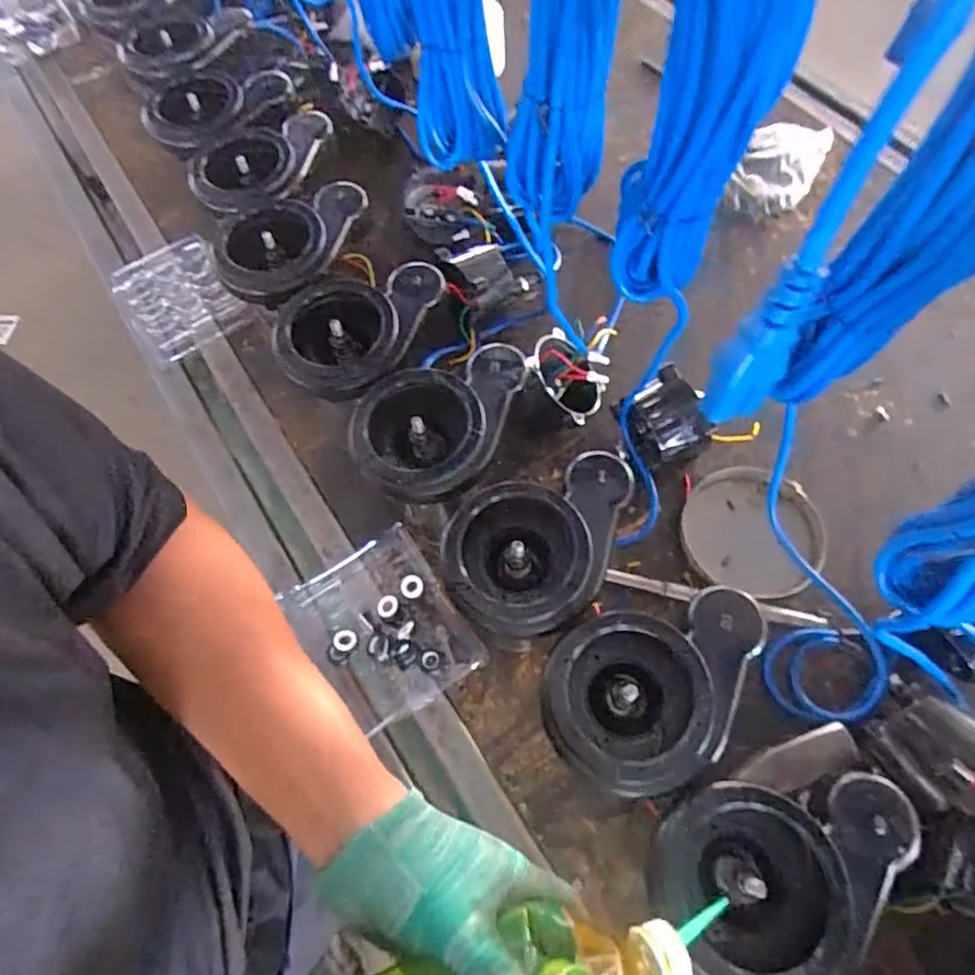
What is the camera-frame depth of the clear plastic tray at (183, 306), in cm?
83.4
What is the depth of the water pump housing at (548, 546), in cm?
48.6
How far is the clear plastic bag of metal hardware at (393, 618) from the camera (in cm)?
62.5
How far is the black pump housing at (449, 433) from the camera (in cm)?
53.0
